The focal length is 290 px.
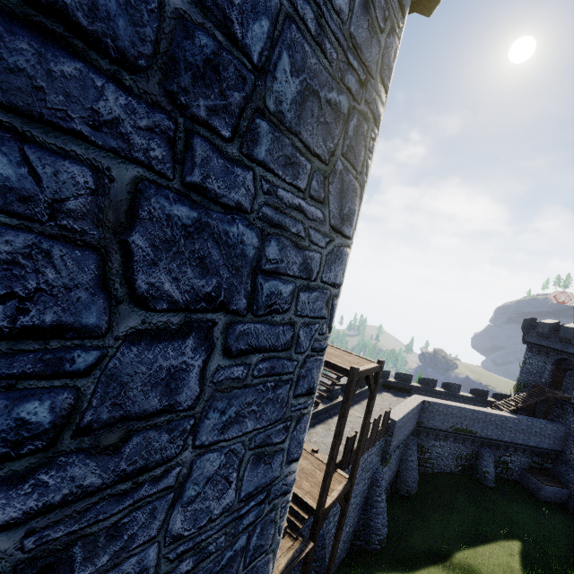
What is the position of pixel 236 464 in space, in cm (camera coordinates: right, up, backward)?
(-51, -178, -288)

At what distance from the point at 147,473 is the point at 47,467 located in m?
0.70

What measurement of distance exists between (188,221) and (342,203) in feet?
6.70

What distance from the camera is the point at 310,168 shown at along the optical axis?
112 inches

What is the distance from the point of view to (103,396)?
1760mm

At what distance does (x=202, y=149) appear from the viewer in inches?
75.8

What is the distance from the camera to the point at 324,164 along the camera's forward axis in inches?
118

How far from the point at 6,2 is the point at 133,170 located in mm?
727

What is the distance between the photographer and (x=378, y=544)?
794 inches

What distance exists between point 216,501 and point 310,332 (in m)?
1.93

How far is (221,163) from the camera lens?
206 cm

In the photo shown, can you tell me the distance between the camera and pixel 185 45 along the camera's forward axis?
1.71m

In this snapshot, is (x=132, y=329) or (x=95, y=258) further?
(x=132, y=329)

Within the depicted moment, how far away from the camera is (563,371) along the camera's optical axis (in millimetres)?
32125

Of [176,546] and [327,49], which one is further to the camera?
[327,49]

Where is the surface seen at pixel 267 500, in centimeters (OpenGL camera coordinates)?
(-23, -260, -349)

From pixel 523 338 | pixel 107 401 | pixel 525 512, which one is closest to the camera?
pixel 107 401

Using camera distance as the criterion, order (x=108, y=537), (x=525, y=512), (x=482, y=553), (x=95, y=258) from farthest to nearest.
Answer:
1. (x=525, y=512)
2. (x=482, y=553)
3. (x=108, y=537)
4. (x=95, y=258)

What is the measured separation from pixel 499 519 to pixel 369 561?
12.6 m

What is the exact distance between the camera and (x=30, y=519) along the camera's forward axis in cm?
159

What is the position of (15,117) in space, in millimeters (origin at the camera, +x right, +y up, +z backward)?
(-1172, 734, -1240)

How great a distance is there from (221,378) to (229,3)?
2718 mm
